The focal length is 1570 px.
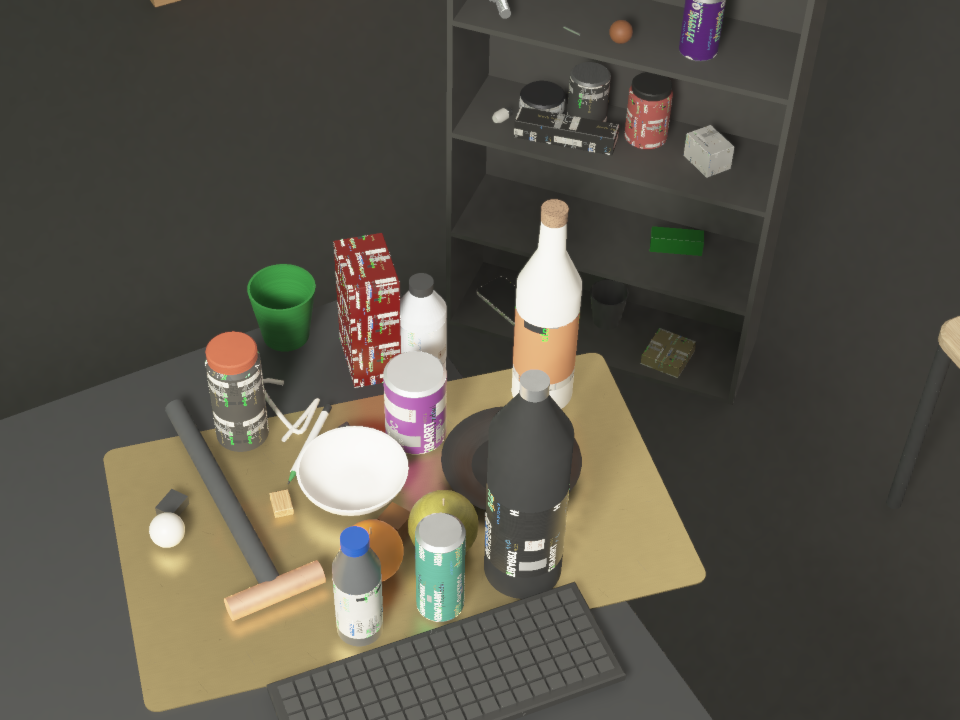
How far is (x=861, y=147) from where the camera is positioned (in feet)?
12.076

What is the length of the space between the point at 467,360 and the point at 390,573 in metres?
1.472

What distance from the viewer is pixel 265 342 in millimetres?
2010

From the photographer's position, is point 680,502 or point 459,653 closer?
point 459,653

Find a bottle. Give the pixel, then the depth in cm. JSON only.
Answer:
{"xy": [357, 589], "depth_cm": 162.2}

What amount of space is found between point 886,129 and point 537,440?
2427 mm

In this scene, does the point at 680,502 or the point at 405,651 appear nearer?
the point at 405,651

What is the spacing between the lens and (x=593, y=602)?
1745 mm

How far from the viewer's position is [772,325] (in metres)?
3.268

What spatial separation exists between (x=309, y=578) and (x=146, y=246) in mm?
1815

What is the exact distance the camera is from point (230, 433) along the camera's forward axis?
6.084 feet

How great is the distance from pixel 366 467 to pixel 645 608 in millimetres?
1050

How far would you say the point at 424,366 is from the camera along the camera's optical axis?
183.7cm

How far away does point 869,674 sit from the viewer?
2.689 meters

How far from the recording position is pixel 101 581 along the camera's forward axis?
5.754 ft

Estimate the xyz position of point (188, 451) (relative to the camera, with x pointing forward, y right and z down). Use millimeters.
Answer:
(1863, -346, 109)

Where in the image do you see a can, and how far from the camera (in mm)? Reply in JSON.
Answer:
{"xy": [416, 401], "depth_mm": 1813}

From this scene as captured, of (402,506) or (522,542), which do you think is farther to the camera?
(402,506)

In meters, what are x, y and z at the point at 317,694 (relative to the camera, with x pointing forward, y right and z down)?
(1.641, -0.170, 0.350)
